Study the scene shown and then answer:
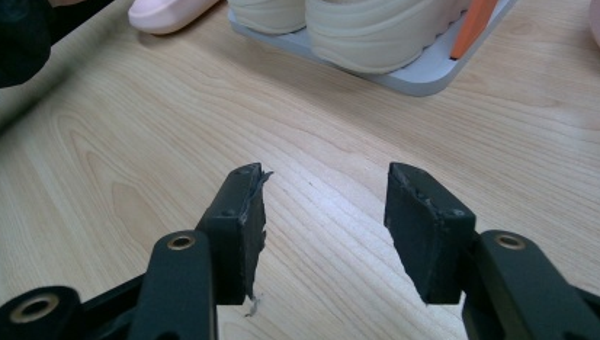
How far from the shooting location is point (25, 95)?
385mm

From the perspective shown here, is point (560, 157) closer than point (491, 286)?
No

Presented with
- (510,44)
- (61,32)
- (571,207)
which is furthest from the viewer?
(61,32)

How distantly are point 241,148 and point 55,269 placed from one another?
16.1cm

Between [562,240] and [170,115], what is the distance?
29.2cm

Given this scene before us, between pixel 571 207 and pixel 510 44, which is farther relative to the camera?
pixel 510 44

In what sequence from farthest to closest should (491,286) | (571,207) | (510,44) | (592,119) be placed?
(510,44), (592,119), (571,207), (491,286)

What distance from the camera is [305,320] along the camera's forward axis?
16.4cm

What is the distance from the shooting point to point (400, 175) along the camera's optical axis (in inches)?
3.66

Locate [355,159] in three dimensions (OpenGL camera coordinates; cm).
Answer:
(3.6, 0.7, -20.8)

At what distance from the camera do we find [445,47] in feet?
0.735

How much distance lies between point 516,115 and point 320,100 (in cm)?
13.0

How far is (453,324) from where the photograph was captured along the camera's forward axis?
0.478 feet

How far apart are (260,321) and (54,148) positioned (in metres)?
0.280

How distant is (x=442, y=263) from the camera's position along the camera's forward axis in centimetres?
7.4

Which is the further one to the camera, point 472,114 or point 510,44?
point 510,44

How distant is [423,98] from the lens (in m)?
0.220

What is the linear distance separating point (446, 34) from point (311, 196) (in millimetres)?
157

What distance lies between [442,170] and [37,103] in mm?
436

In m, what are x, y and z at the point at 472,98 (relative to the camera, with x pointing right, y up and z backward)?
(0.115, 0.048, -0.209)

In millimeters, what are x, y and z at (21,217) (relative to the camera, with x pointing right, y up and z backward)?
(-239, -40, -268)

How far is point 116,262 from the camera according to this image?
216 mm

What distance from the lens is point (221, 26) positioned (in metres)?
0.344
